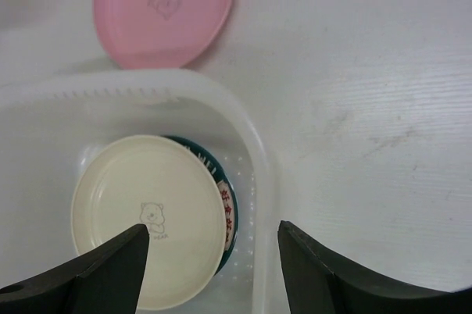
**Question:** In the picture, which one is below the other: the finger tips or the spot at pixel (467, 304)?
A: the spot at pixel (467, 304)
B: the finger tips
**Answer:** A: the spot at pixel (467, 304)

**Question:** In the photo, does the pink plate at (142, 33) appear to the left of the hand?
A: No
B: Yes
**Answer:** B: Yes

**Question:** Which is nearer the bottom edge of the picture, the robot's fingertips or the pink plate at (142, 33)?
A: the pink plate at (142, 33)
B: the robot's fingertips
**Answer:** B: the robot's fingertips

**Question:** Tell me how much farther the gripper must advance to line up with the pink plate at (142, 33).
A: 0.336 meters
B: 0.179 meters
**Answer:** A: 0.336 meters

